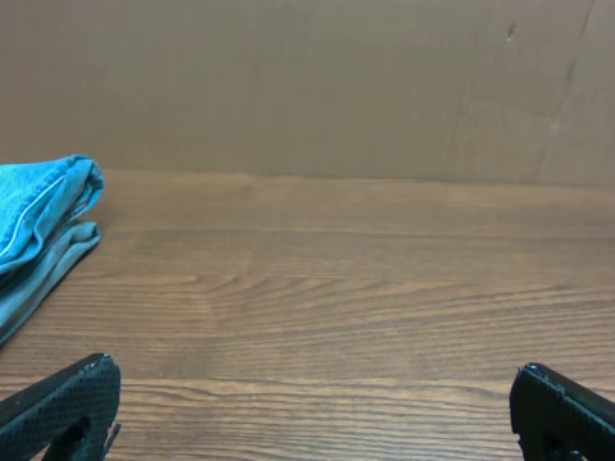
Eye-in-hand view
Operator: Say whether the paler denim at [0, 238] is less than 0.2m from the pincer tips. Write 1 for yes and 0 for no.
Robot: 0
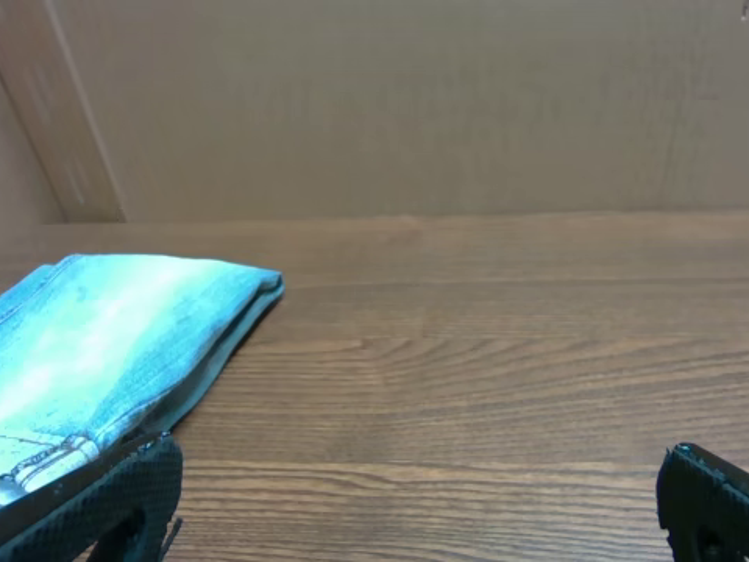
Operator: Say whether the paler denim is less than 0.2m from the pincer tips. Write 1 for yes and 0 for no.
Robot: 0
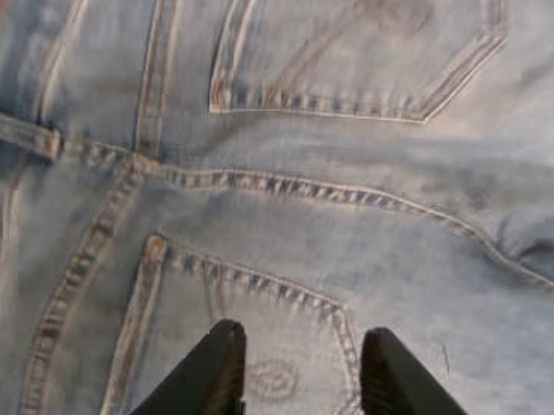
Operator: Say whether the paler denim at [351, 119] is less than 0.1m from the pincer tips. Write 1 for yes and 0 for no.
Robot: 0
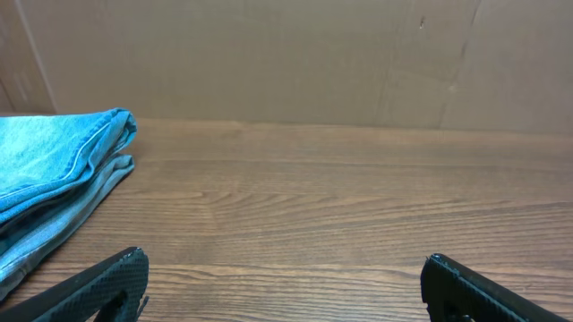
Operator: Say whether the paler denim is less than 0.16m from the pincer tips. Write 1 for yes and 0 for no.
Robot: 0
